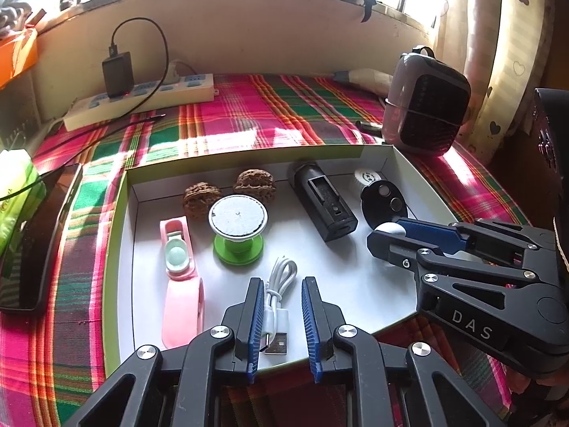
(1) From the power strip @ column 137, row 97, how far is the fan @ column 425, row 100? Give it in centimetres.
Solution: 37.8 centimetres.
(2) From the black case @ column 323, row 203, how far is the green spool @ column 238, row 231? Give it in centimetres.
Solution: 6.8 centimetres.
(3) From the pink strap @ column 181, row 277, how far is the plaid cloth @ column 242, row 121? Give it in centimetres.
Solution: 21.8 centimetres.
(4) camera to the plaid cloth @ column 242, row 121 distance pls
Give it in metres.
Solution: 0.275 metres.
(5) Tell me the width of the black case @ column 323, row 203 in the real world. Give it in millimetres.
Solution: 28 millimetres.
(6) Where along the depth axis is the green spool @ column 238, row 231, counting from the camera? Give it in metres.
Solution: 0.130 metres.
